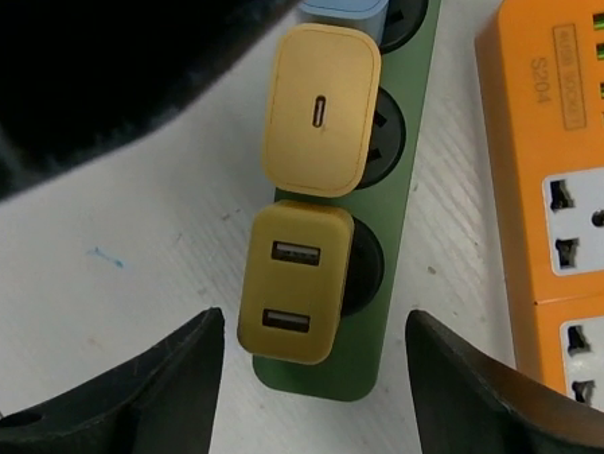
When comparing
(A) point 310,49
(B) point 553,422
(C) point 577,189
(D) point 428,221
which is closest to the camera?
(B) point 553,422

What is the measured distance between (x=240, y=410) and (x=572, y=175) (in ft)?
0.508

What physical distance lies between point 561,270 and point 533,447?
0.426 ft

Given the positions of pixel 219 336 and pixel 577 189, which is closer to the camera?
pixel 219 336

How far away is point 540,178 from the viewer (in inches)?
6.77

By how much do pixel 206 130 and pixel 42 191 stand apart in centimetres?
7.4

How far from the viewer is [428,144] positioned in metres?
0.204

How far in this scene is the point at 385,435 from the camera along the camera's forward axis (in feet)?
0.697

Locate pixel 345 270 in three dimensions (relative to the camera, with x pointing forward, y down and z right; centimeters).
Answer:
(13.8, 1.1, 1.1)

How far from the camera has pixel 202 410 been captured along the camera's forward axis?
0.122 metres

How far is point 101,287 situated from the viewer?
0.221 meters

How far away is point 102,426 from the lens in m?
0.070

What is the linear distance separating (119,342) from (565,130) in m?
0.188

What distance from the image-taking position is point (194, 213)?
21.5 centimetres

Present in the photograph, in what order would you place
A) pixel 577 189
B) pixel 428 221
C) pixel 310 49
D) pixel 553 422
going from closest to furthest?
pixel 553 422 → pixel 310 49 → pixel 577 189 → pixel 428 221

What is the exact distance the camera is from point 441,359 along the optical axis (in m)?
0.104

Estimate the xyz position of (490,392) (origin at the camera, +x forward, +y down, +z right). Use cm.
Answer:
(8.4, 2.7, 3.1)

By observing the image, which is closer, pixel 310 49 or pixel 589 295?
pixel 310 49

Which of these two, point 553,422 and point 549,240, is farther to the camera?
point 549,240

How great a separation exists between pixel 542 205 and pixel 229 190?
11.6cm

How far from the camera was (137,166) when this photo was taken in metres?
0.216

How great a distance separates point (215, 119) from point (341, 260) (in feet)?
0.333

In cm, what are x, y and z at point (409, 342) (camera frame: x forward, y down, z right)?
(14.5, 3.2, 3.0)
